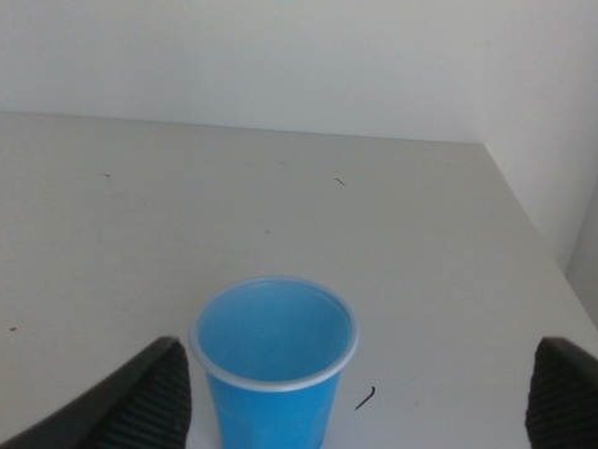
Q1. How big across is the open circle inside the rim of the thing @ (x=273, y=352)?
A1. 6.3 centimeters

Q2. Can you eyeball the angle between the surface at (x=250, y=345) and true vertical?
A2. 6 degrees

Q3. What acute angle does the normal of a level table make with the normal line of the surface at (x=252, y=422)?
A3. 80 degrees

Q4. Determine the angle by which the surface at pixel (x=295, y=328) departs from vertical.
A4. 6 degrees

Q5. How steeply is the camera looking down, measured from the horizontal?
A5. 31 degrees

